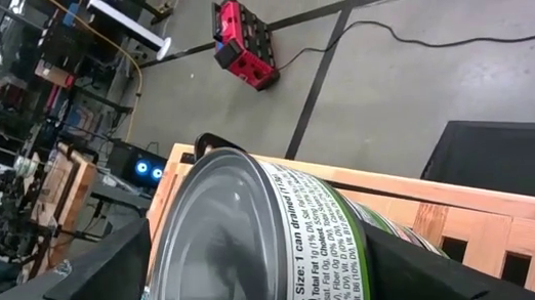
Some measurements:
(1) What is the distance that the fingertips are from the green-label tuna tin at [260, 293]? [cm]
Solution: Estimated at 3.2 cm.
